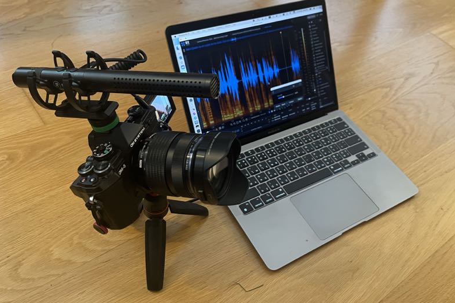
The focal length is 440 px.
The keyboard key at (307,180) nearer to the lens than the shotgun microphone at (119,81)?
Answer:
Nope
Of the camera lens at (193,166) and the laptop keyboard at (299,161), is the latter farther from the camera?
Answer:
Yep
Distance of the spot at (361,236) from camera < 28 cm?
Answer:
Nope
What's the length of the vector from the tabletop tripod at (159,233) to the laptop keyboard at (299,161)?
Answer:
265 mm
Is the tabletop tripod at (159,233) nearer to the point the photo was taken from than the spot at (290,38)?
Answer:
Yep
